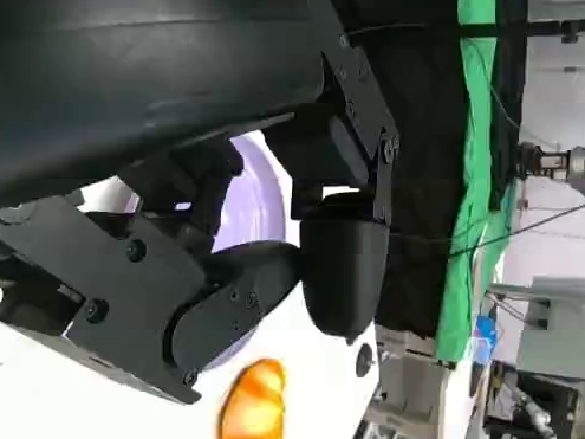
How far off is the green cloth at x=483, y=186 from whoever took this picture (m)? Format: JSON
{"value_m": 1.066}
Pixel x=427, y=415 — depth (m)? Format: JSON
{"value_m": 1.223}
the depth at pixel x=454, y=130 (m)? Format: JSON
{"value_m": 0.910}
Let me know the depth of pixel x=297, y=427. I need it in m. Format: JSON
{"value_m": 0.583}
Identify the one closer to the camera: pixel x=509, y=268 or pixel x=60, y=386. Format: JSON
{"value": "pixel x=60, y=386"}
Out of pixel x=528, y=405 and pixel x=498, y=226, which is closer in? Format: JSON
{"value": "pixel x=498, y=226"}
